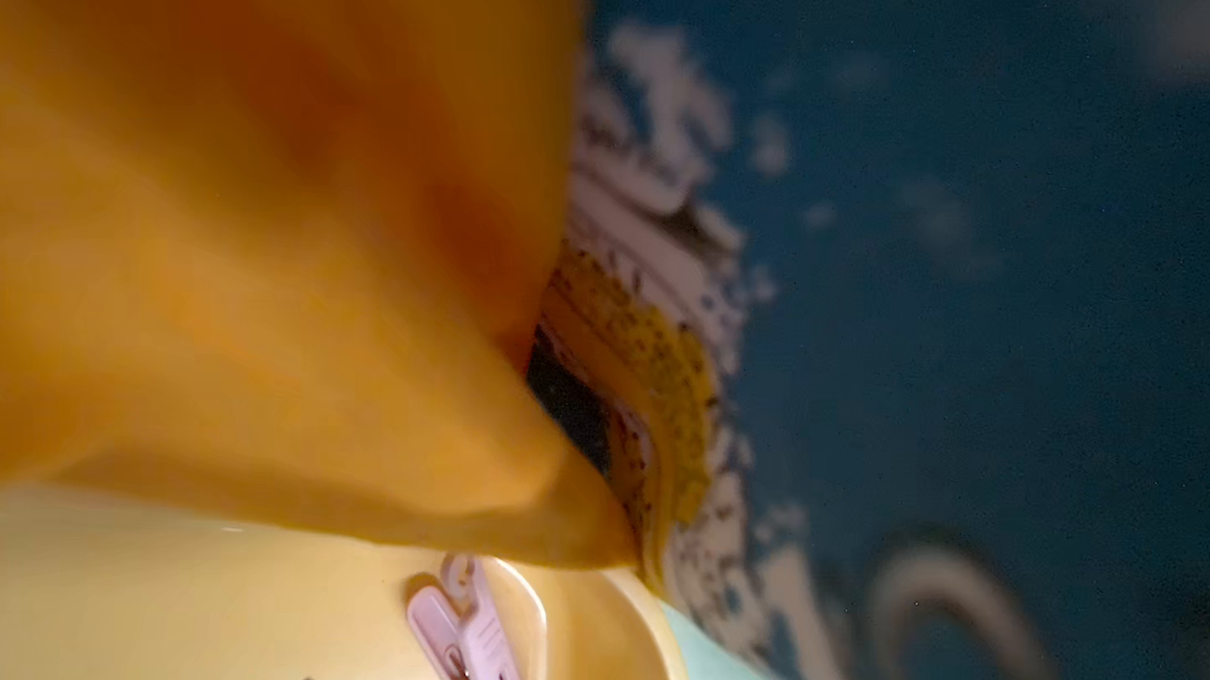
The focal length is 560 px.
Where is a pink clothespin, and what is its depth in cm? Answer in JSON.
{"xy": [474, 667], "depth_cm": 17.4}
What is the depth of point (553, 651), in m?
0.187
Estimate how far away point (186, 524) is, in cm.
16.2
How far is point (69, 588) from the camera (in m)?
0.154
